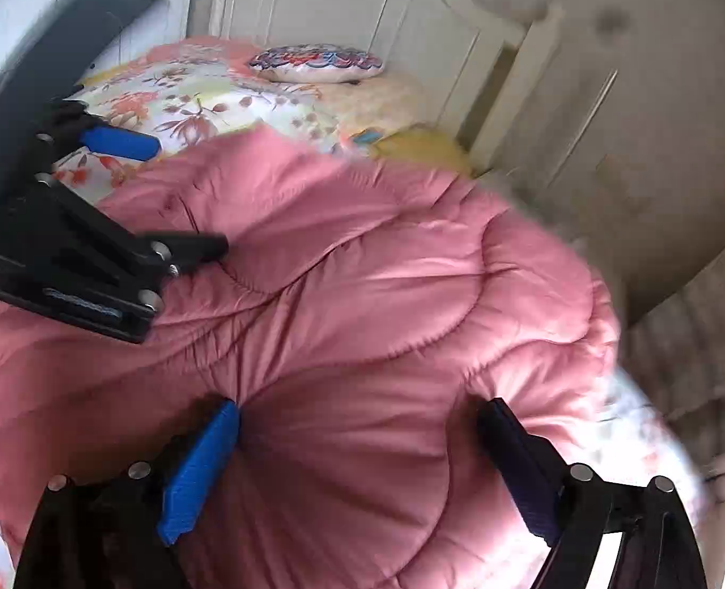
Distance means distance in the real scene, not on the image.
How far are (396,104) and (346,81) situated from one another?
0.151 meters

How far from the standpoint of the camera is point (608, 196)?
680 mm

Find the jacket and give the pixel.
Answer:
(358, 286)

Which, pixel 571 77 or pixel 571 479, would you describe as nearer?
pixel 571 479

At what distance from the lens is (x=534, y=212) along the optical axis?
760 mm

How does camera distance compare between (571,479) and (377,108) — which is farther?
(377,108)

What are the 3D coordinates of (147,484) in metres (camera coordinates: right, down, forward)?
(-0.054, 0.046, 0.059)

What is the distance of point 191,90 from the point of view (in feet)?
1.011

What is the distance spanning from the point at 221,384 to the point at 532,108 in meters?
0.942

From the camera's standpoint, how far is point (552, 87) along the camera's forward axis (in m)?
0.629

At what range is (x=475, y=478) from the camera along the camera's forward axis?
0.095m

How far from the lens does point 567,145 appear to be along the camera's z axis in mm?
683

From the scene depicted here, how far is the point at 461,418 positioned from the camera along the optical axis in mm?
110

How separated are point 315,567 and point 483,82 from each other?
0.981 meters

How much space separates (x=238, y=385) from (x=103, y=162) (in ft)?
0.968

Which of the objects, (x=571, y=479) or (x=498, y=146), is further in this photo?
(x=498, y=146)

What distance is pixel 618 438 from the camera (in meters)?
0.233

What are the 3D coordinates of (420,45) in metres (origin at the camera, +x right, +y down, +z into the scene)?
(0.169, -0.728, 0.746)
